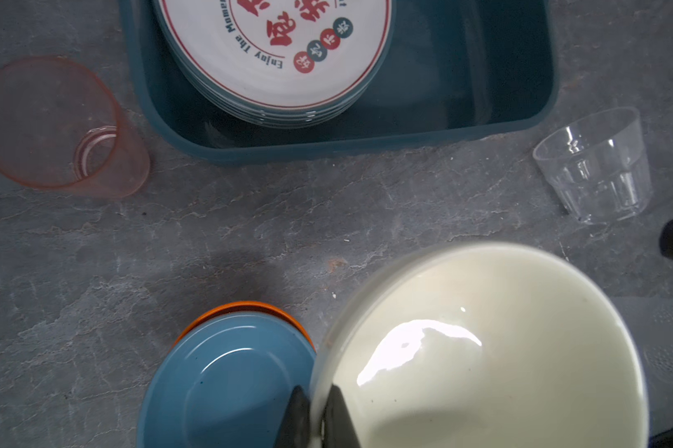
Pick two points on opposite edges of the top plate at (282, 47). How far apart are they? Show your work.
Actual size ≈ 16.8 cm
Opposite edges: (179, 49), (384, 49)
Size in pixels = 384 - 179 = 205 px
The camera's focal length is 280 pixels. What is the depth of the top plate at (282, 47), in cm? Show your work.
Distance = focal length × actual size / size in pixels = 280 × 16.8 / 205 = 22.9 cm
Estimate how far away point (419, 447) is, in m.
0.123
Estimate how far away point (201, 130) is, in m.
0.240
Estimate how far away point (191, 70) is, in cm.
21.1
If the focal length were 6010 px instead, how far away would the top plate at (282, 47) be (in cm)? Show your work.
Distance = focal length × actual size / size in pixels = 6010 × 16.8 / 205 = 492.5 cm
